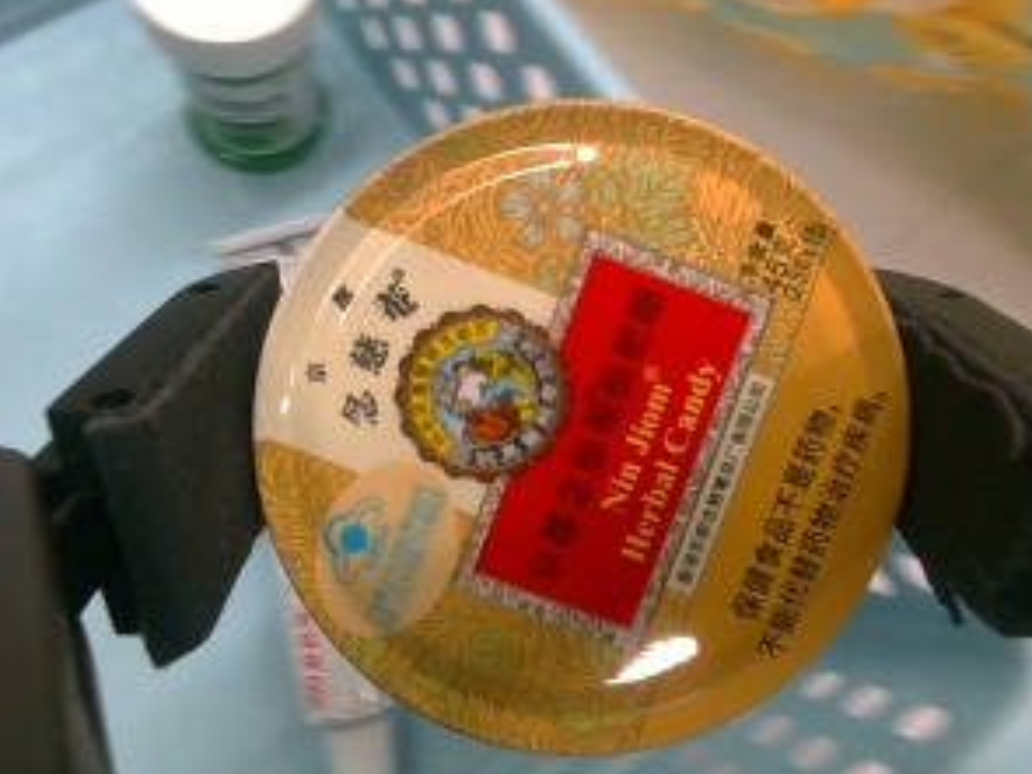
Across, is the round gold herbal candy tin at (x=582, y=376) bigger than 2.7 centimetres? Yes.
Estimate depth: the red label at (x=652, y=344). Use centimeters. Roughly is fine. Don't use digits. Seven centimetres.
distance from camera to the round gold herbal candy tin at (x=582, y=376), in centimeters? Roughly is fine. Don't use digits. Seven centimetres.
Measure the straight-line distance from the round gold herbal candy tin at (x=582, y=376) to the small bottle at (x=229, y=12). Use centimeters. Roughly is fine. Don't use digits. Fourteen centimetres.
